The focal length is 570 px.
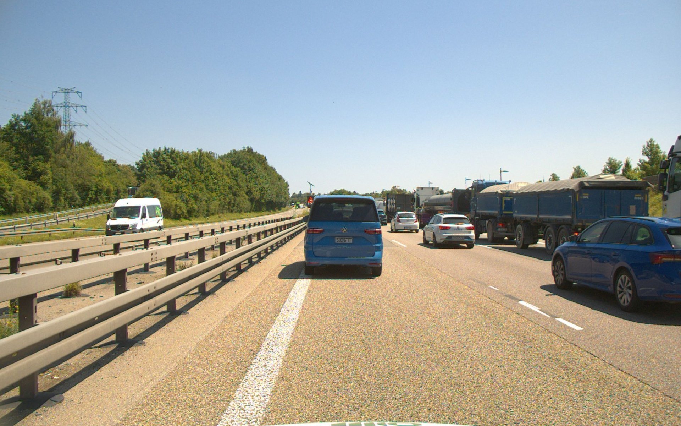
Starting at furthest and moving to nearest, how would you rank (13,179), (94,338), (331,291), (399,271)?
(13,179) > (399,271) > (331,291) > (94,338)

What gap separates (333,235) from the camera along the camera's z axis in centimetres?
1295

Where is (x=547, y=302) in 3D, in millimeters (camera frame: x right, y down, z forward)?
(3492, 1534, 9938)

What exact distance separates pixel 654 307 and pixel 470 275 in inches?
223

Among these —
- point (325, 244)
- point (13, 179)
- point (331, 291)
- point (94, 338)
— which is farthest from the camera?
point (13, 179)

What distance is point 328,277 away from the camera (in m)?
13.4

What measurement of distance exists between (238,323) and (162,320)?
1.08 m

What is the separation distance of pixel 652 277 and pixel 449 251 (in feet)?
44.2

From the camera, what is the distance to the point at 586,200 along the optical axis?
1938cm

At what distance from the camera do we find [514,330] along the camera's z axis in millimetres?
7508

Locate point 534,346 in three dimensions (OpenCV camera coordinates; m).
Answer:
(2.17, 1.50, 6.60)

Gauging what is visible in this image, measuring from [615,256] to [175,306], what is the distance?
23.4ft

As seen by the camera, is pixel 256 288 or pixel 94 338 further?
pixel 256 288

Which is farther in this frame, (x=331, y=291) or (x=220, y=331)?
(x=331, y=291)

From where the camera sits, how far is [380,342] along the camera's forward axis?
268 inches

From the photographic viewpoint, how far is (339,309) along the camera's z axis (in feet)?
29.6

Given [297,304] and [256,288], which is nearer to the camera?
[297,304]

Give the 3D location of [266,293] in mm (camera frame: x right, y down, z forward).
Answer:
(-1476, 1493, 10670)

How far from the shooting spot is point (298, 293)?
10.7m

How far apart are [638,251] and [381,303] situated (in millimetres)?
4109

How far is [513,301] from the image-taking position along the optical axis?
32.9 feet

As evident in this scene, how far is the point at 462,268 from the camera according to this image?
51.0 feet

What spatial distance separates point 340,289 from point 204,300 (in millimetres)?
2804
